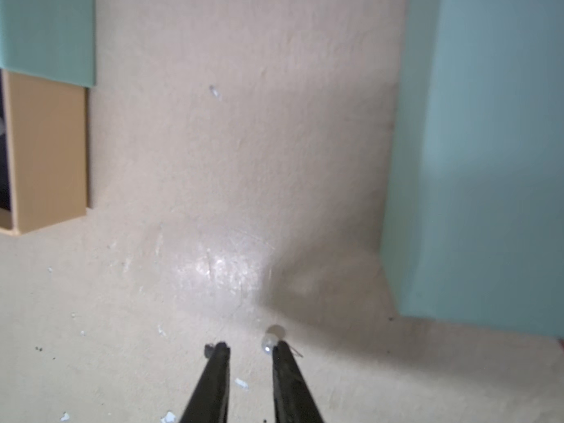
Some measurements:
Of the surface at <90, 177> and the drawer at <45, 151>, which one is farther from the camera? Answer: the surface at <90, 177>
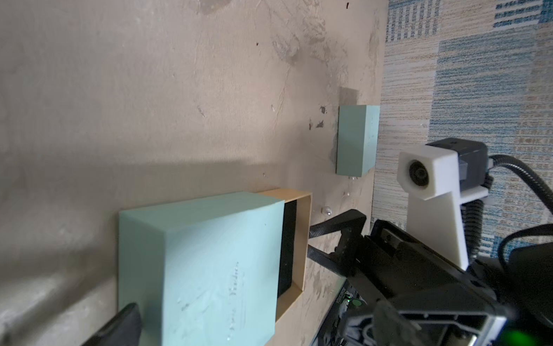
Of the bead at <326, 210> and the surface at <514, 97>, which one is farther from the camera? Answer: the surface at <514, 97>
